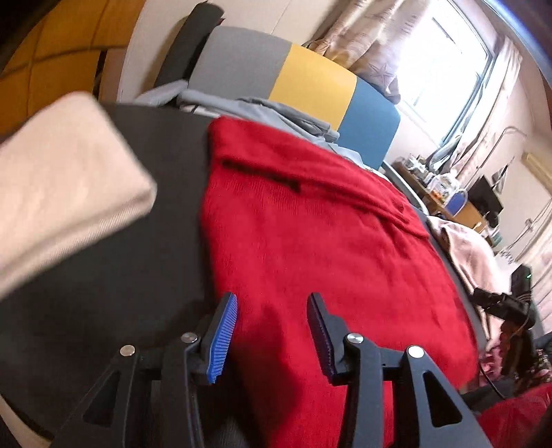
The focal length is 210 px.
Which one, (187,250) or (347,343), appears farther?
(187,250)

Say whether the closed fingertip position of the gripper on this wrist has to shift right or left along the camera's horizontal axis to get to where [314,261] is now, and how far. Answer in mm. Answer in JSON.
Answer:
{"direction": "right", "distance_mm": 42}

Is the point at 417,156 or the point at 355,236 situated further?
the point at 417,156

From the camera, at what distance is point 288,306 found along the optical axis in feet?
0.516

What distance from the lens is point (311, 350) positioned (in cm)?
13.6

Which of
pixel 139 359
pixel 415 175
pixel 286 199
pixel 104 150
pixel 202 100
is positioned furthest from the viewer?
pixel 415 175

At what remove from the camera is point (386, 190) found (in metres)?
0.393

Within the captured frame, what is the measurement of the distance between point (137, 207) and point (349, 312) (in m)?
0.208

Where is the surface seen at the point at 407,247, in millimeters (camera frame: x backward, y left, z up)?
(-302, -229, -13)

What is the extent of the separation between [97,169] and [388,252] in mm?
353

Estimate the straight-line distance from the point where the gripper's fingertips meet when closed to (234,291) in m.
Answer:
0.033

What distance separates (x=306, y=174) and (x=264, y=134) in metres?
0.112

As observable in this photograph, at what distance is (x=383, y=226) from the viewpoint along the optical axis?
31.6 cm

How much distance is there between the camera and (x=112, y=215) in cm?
13.3

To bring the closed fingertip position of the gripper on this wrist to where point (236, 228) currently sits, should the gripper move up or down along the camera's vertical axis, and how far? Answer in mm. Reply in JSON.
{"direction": "up", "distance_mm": 45}

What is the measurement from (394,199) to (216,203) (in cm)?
37.1

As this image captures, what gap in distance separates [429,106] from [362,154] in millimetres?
1001

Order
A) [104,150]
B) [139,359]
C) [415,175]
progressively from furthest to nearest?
[415,175], [104,150], [139,359]

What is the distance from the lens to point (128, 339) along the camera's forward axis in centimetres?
10.4

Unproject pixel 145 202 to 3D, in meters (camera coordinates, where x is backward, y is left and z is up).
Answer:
(-0.156, 0.108, 0.032)

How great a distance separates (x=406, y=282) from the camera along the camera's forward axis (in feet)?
0.793

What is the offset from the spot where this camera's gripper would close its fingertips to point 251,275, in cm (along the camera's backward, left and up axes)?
(-3.3, 1.6, 0.7)

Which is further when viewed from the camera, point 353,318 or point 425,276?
point 425,276

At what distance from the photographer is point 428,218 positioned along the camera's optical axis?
59.0 centimetres

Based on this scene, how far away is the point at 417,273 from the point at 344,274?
6.53 inches

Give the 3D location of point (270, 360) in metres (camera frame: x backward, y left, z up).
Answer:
(-0.122, 0.000, -0.078)

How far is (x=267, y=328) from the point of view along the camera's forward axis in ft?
0.447
